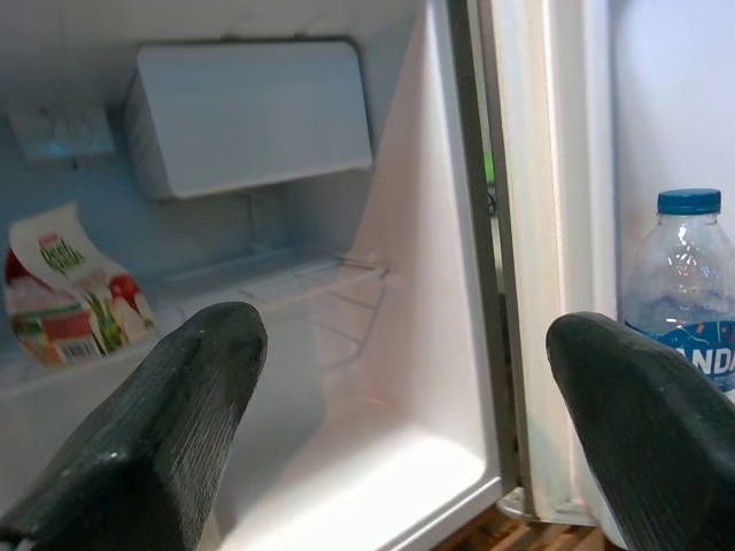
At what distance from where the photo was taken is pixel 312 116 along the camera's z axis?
39.5cm

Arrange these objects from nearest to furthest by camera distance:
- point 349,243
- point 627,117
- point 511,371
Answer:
point 627,117 → point 511,371 → point 349,243

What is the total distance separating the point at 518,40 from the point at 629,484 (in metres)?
0.27

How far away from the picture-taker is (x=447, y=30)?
0.33 meters

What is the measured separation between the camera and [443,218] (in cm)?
37.8

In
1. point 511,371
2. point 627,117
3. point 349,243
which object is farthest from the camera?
point 349,243

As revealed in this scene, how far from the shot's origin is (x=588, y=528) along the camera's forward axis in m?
0.39

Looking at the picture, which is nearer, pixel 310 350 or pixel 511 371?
pixel 511 371

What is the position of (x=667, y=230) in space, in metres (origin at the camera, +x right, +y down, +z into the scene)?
(0.173, -0.026, 0.273)

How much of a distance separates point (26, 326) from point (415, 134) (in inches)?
12.71

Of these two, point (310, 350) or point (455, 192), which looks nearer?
point (455, 192)

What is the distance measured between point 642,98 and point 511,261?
0.420 ft

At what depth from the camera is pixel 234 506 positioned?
1.396 feet

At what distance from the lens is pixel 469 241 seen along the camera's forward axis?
14.64 inches

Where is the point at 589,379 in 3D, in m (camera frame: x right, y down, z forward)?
(0.040, 0.019, 0.085)

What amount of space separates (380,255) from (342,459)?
211 millimetres

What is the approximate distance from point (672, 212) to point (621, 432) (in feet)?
0.80

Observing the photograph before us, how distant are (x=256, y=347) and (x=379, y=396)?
478 mm

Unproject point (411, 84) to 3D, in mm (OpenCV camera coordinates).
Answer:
(31, -150, 367)

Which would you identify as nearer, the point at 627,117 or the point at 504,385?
the point at 627,117

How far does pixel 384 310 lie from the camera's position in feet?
1.62

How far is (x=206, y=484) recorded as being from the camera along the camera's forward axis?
0.07 meters

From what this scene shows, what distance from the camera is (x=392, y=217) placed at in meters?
0.43
